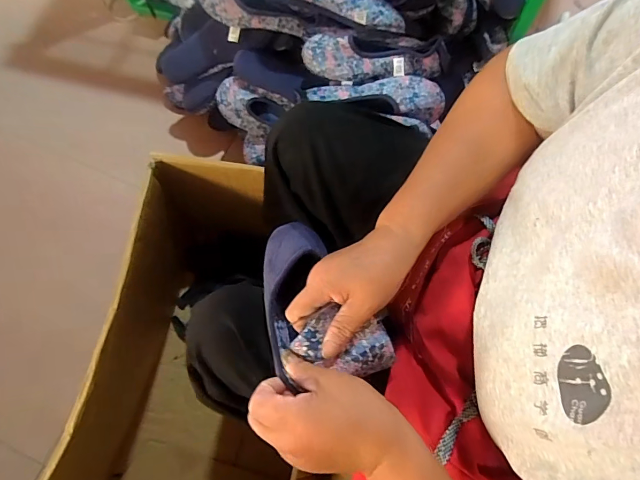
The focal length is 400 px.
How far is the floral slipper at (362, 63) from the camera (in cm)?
73.5
